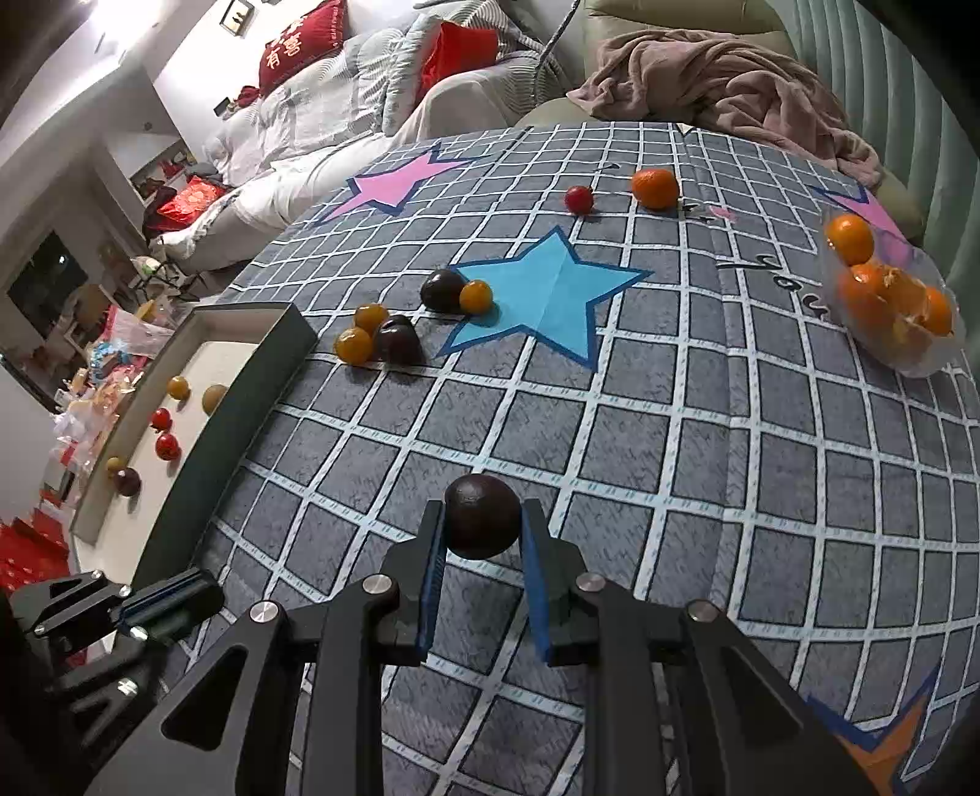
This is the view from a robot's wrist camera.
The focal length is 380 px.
(1) After rotating the image 180 degrees, would the dark plum be shown higher than the blue star?
Solution: Yes.
(2) Switching sharp focus from the dark plum to the blue star, should the focus distance move farther or nearer?
Solution: Farther.
